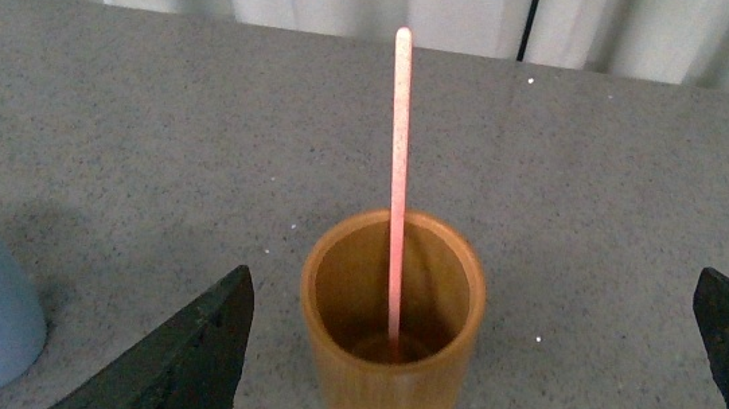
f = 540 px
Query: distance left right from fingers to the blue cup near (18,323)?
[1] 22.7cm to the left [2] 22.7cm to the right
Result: [1]
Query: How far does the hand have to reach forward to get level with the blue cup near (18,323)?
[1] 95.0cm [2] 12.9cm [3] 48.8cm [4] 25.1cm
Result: [2]
